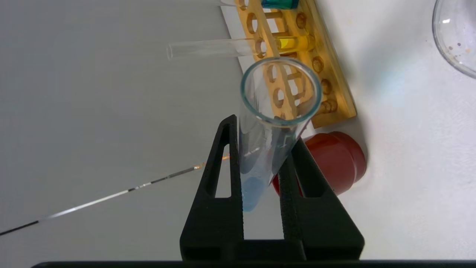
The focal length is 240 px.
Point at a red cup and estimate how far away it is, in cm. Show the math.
Pixel: (334, 149)
Endpoints: (325, 133), (354, 182)
Apparent size = sqrt((354 - 325)**2 + (182 - 133)**2) = 57 px
True size ~ 6.6 cm
Depth = focal length * true size / apparent size = 240 * 6.6 / 57 = 27.8 cm
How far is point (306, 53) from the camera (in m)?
0.308
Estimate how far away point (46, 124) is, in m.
0.361
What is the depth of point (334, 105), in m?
0.287
